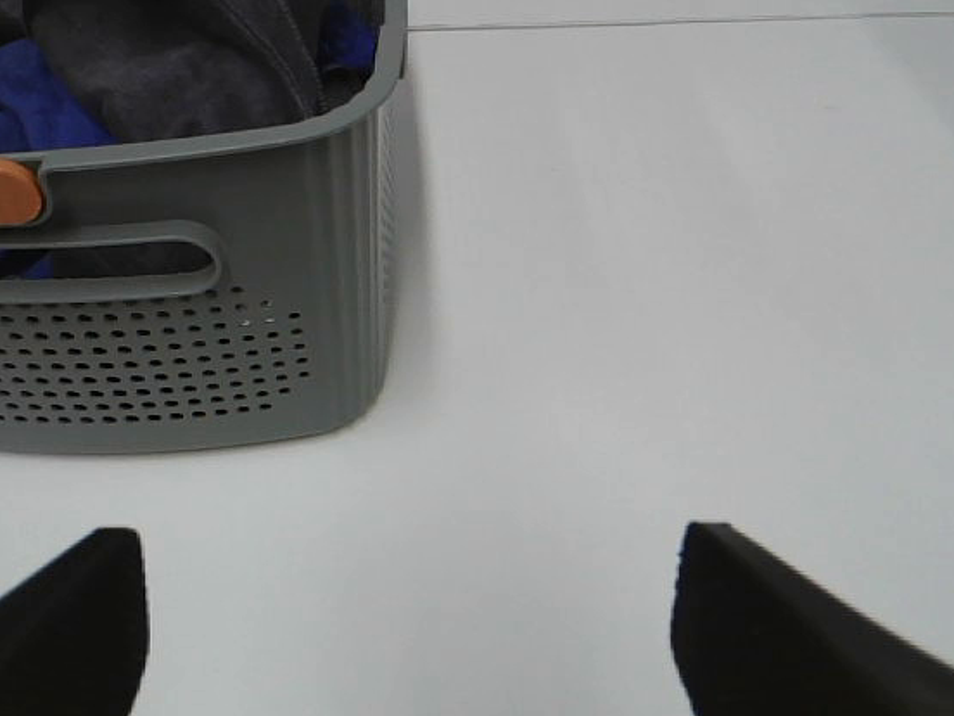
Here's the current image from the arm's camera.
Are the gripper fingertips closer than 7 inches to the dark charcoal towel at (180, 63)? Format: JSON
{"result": false}
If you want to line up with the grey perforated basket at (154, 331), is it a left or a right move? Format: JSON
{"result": "left"}
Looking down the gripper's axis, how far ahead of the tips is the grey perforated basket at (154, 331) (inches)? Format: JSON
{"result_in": 9.2}
